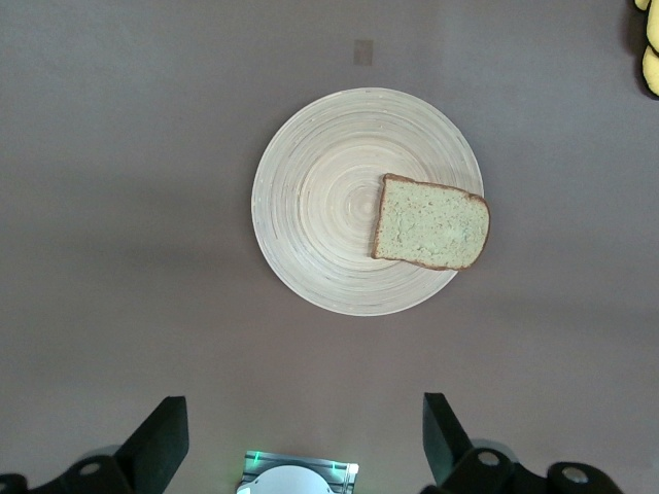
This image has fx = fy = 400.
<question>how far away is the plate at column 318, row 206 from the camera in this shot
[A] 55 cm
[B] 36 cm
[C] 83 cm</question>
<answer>A</answer>
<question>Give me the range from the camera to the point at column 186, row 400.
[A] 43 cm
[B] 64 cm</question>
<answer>B</answer>
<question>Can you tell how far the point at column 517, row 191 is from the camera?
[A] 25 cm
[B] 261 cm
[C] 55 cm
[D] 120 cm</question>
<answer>C</answer>
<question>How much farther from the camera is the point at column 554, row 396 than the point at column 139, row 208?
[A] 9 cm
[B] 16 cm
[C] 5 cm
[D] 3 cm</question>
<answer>A</answer>
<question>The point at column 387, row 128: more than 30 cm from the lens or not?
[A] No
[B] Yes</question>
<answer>B</answer>
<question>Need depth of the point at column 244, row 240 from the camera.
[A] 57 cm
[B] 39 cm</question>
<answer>A</answer>
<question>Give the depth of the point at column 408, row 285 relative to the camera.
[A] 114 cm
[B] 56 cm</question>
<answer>B</answer>
